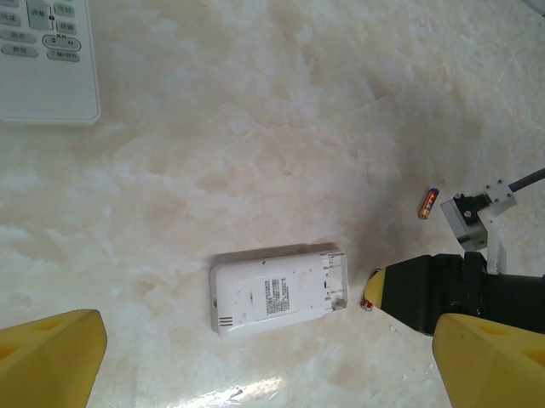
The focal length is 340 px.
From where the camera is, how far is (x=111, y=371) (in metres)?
0.208

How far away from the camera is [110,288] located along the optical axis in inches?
8.34

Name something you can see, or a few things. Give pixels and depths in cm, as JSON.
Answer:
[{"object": "remote", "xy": [279, 291], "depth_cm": 25.7}]

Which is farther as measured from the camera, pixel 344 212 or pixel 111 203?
pixel 344 212

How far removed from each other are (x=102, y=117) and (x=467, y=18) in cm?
52.2

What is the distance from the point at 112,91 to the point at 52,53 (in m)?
0.039

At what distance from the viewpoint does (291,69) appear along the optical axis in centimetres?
30.2

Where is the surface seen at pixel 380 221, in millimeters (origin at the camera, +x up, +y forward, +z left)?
(-15, 349, -118)

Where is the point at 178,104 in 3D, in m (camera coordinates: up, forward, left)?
(0.075, 0.244, 0.065)

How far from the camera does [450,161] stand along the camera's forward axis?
427 millimetres

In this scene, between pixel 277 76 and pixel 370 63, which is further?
pixel 370 63

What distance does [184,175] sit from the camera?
243 mm

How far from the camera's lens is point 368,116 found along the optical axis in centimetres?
35.1

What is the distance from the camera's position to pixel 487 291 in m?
0.240

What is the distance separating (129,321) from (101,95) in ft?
0.488

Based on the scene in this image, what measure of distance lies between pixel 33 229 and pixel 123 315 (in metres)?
0.075

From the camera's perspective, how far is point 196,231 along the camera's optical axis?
24.4 centimetres

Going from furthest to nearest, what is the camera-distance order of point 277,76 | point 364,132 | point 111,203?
point 364,132
point 277,76
point 111,203
